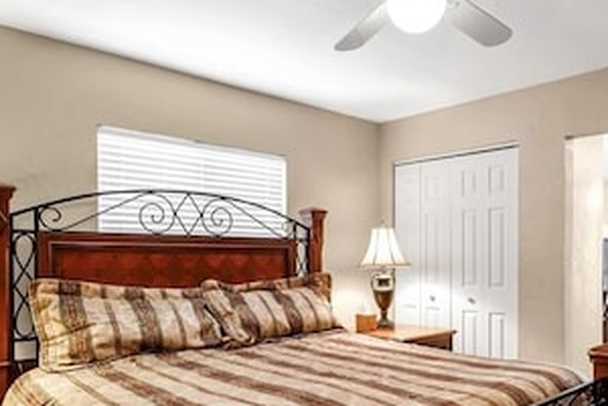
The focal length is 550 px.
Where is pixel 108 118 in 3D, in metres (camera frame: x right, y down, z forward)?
(-1.16, -0.48, 3.66)

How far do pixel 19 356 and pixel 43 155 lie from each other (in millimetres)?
1139

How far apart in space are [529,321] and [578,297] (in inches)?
15.7

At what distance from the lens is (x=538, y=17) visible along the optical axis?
2.89 meters

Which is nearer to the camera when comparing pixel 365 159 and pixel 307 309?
pixel 307 309

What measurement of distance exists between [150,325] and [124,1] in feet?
5.29

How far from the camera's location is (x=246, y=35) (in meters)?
3.31

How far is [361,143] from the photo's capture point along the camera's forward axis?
5.00 m

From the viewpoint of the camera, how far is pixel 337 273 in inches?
184

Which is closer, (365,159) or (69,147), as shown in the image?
(69,147)

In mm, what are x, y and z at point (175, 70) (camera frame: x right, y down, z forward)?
(-812, -845, 3935)

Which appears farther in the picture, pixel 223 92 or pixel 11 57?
pixel 223 92

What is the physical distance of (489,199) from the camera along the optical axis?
4.20 m

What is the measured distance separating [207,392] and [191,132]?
226 cm

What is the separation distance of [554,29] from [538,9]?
0.29 meters

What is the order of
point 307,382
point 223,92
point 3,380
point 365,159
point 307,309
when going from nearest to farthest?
point 307,382
point 3,380
point 307,309
point 223,92
point 365,159

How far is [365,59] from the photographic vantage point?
3609mm

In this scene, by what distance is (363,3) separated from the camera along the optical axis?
283 centimetres

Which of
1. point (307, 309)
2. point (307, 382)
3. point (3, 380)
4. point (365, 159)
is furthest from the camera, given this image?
point (365, 159)

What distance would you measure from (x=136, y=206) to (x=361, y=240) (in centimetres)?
197

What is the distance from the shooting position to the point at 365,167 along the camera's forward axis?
5018 mm

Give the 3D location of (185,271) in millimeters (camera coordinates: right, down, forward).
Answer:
(-744, 463, 3685)

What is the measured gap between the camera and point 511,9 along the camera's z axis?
2813mm
